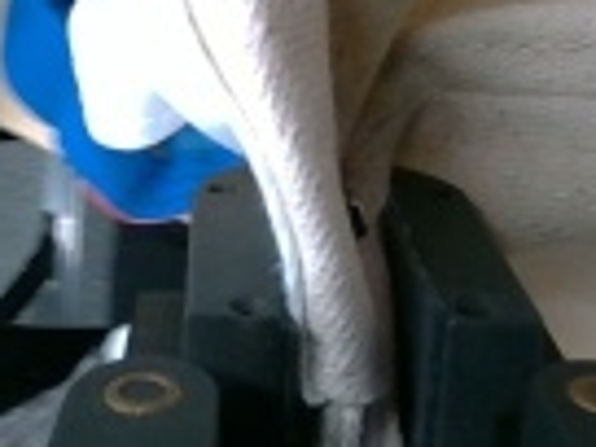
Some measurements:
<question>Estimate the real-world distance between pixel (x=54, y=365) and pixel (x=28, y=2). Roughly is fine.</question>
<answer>Roughly 26 cm.</answer>
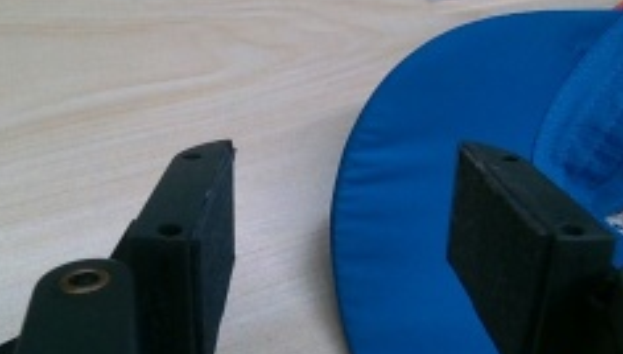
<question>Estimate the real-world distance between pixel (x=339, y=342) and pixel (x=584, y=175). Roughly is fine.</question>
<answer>Roughly 10 cm.</answer>
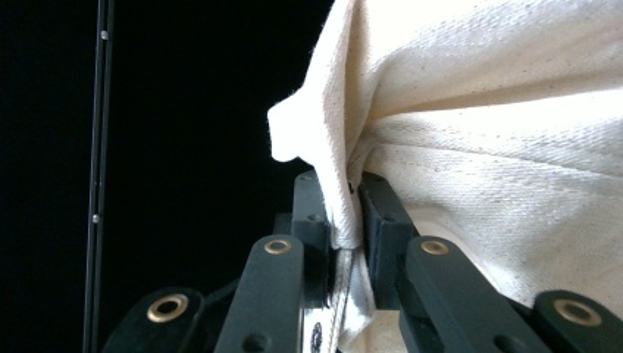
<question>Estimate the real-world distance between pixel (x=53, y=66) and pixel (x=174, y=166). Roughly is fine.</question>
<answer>Roughly 41 cm.</answer>
